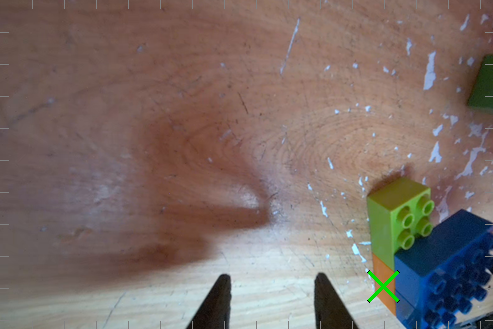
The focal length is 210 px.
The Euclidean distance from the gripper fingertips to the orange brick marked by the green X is 11.6 cm.
